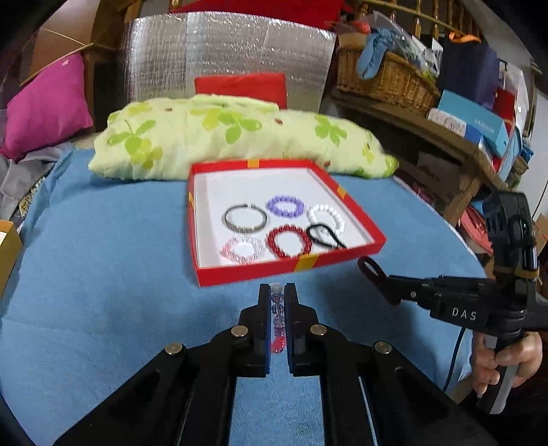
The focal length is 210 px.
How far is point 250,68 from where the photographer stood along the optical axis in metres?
0.741

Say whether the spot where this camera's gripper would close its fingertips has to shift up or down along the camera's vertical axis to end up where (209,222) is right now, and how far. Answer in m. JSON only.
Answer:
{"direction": "up", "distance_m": 0.054}

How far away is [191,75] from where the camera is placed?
68.9cm

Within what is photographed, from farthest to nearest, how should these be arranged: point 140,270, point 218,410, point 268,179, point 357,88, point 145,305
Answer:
point 357,88 → point 268,179 → point 140,270 → point 145,305 → point 218,410

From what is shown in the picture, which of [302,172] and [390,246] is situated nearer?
[390,246]

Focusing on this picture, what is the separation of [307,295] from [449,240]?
1.419ft

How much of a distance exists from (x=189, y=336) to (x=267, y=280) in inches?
4.22

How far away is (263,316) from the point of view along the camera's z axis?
9.0 cm

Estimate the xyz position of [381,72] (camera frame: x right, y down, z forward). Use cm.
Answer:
(39.6, -60.0, 52.5)

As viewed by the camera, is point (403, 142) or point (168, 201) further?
point (403, 142)

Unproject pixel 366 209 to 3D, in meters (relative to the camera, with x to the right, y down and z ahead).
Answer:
(0.192, -0.054, 0.404)

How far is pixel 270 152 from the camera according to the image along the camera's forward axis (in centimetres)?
41.8

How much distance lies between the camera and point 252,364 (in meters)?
0.066

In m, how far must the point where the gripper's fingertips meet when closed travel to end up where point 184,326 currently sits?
0.114

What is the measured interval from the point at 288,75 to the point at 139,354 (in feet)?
3.648

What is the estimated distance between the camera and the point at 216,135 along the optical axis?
1.196 ft

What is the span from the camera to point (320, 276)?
25.3 centimetres

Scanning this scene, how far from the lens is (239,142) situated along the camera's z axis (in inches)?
15.20

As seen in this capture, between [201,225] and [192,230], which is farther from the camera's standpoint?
[201,225]

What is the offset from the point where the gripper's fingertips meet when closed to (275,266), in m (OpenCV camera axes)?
(0.003, -0.001, 0.101)

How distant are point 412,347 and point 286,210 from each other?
27.4 cm

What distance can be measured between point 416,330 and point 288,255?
7.90 inches

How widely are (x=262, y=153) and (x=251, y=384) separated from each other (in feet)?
1.317

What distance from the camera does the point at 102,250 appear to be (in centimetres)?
22.4

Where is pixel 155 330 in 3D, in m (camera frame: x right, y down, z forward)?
(-0.117, 0.094, 0.169)

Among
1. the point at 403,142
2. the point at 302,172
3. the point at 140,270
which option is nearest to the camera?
the point at 140,270

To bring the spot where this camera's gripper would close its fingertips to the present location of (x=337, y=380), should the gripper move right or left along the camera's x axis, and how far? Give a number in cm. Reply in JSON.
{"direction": "right", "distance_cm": 1.9}
